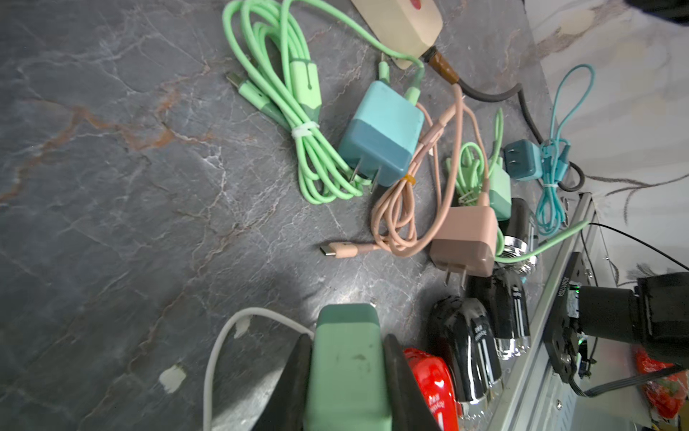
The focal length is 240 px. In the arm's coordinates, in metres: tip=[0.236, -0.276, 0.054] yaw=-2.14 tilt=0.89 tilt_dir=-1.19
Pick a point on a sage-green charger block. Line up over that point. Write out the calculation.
Sage-green charger block: at (346, 384)
Where the gripper would land: (350, 349)
Error right in the picture ≈ -0.014 m
Error up in the picture ≈ -0.003 m
Picture right, in the arm's axes = (cos(yaw), sin(yaw)) = (cos(-2.14), sin(-2.14)) = (-0.539, -0.842)
Picture up, in the arm's axes = (-sin(yaw), cos(yaw)) = (0.842, -0.539)
Move = error right × picture right + error up × picture up = -0.014 × (-0.539, -0.842) + (-0.003) × (0.842, -0.539) = (0.005, 0.013) m
New position = tip + move = (0.236, -0.276) + (0.005, 0.013) = (0.241, -0.263) m
Distance to move = √(0.005² + 0.013²) = 0.014 m
Lined up before the move (within 0.02 m)? 0.014 < 0.02, so yes
